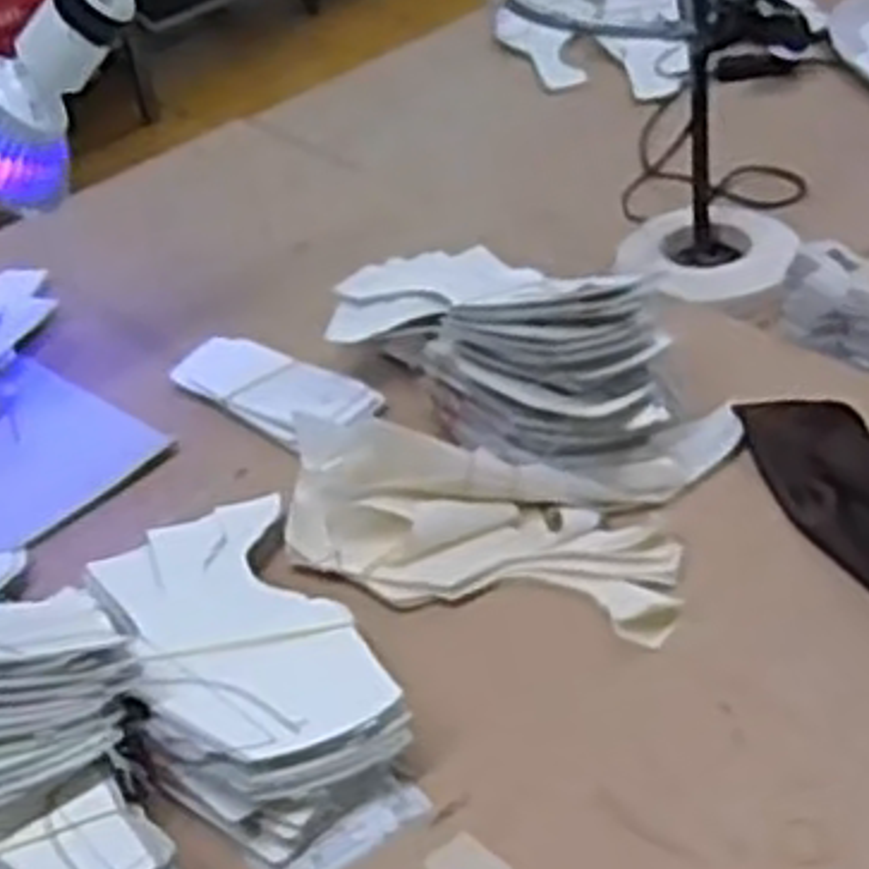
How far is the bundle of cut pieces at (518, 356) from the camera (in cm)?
78.8
